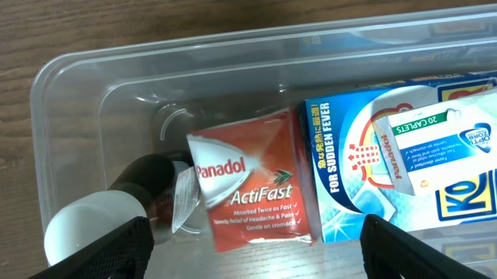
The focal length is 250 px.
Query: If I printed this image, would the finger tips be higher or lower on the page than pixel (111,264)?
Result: higher
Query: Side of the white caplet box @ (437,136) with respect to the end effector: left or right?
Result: right
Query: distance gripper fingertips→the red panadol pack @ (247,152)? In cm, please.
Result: 7.1 centimeters
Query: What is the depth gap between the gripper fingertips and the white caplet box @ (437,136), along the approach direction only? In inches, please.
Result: 2.5 inches
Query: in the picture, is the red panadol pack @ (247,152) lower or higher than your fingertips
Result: higher
